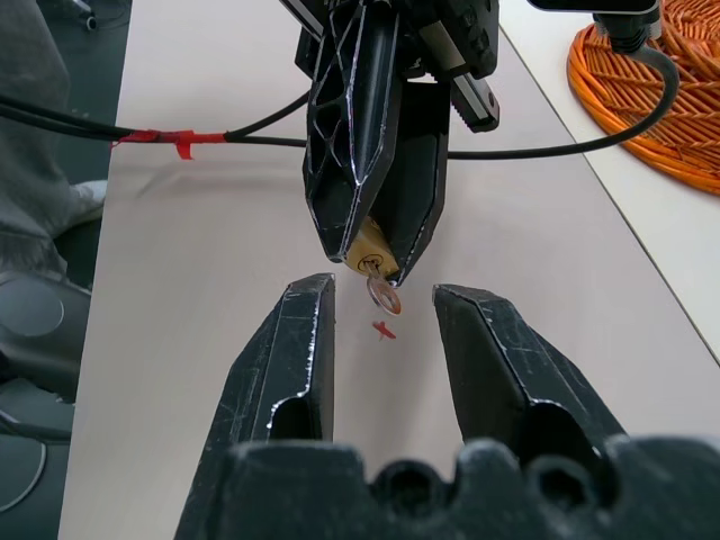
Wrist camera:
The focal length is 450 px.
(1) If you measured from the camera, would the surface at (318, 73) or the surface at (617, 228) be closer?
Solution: the surface at (318, 73)
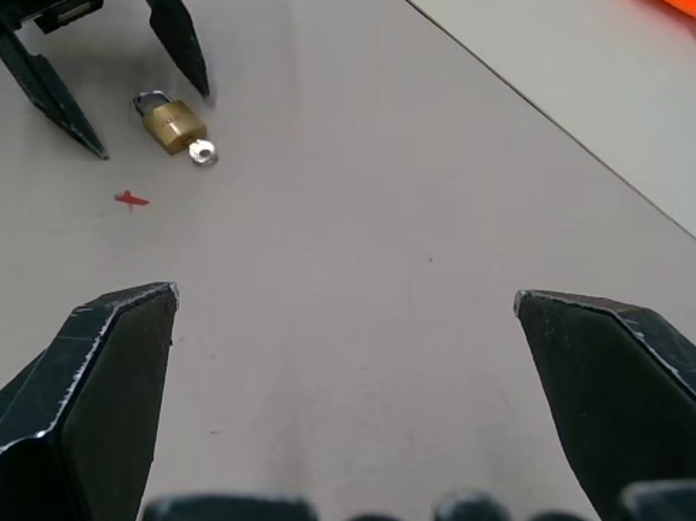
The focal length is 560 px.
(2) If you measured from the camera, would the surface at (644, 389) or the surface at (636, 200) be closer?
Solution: the surface at (644, 389)
